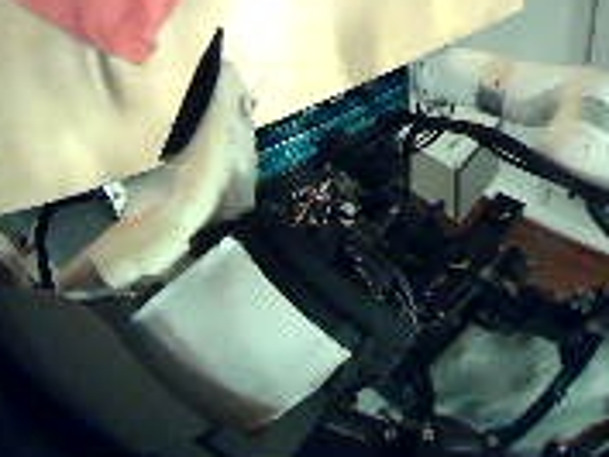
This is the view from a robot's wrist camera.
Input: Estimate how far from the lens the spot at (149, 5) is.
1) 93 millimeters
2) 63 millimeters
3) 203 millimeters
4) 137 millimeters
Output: 4)
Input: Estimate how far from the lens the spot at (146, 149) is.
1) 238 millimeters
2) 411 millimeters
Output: 1)
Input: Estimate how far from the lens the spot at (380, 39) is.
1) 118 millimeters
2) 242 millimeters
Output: 2)
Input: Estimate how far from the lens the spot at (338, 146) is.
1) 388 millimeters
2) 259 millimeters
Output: 1)
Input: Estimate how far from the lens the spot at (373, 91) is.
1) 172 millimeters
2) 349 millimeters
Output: 2)
